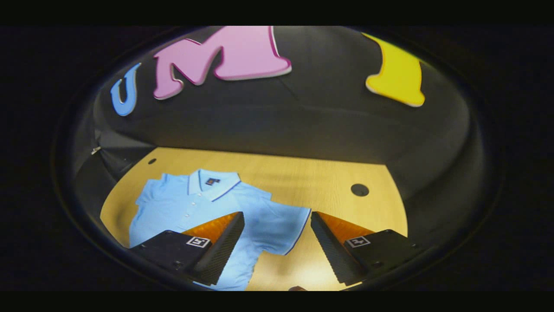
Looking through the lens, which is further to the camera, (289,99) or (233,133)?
(233,133)

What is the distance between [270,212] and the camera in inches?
12.05

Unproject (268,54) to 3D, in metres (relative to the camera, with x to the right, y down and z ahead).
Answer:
(-0.017, -0.224, 0.190)

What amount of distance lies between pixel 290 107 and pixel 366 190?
0.35 metres

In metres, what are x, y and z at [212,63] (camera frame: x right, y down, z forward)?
(-0.138, -0.229, 0.201)

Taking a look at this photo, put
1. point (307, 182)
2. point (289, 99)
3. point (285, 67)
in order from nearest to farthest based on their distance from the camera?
point (285, 67) → point (289, 99) → point (307, 182)

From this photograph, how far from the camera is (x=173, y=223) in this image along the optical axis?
0.25m

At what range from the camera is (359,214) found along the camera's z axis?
28.8 centimetres

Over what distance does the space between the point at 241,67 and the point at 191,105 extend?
7.59 inches

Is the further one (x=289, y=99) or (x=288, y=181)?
(x=288, y=181)

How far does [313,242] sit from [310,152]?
1.014 feet

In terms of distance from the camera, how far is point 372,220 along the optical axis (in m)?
0.27

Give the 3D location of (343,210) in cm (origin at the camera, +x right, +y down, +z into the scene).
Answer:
(16.9, 14.8, 30.4)

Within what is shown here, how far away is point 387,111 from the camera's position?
0.25 m

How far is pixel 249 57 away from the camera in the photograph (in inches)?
7.64

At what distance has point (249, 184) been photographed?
1.275ft

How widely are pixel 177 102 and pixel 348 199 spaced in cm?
57.6

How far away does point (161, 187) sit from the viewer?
35.0 centimetres

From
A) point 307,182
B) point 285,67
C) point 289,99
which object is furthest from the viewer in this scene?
point 307,182

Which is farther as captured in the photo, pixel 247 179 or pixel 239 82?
pixel 247 179

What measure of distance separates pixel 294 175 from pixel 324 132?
17.0 centimetres

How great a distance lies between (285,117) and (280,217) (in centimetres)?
27.6

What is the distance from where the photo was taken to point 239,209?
0.31 meters
